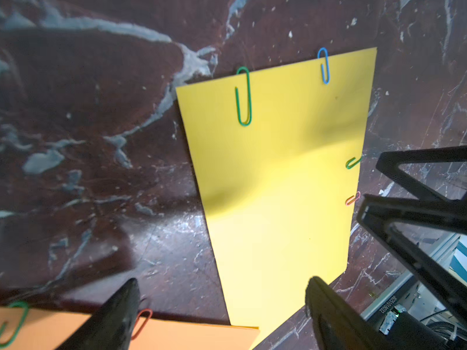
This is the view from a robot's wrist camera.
Query: If the green clip at (x=11, y=324) slides right in the image, does the sideways gap between it and the red clip at (x=144, y=324) get smaller? Format: JSON
Result: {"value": "yes"}
Query: If we cropped this photo down to only its right half, would the green clip at (x=11, y=324) still be in it? Format: JSON
Result: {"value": "no"}
Query: If the gripper needs to retreat from the red clip at (x=144, y=324), does it go left or right from the camera's viewpoint? Format: JSON
Result: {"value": "right"}
